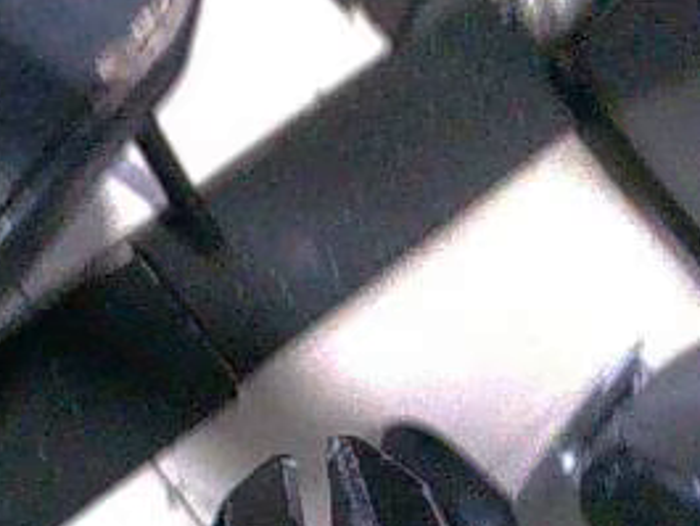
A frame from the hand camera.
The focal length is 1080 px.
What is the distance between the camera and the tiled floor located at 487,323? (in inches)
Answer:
31.1
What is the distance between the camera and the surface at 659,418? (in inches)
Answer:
15.0
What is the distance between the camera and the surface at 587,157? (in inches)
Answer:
33.4
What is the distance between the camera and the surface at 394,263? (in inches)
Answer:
30.8
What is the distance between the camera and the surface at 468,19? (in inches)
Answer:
33.4
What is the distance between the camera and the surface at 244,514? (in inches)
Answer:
3.7
